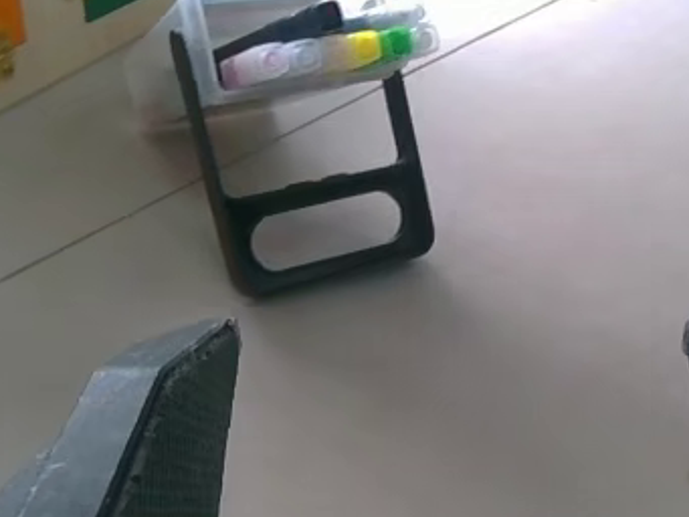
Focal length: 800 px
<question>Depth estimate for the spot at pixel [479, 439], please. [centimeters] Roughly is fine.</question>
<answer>23</answer>
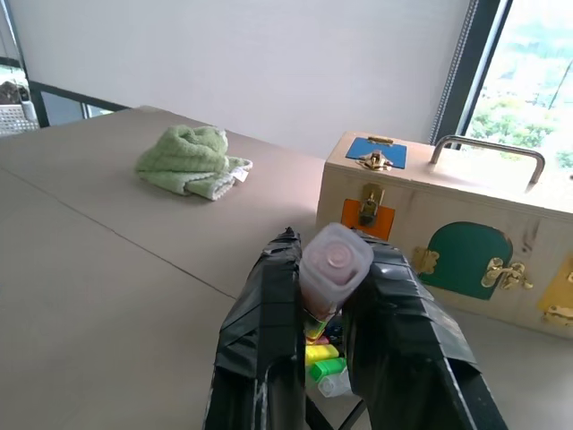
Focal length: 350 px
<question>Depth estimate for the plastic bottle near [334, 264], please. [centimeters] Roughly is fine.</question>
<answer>7</answer>
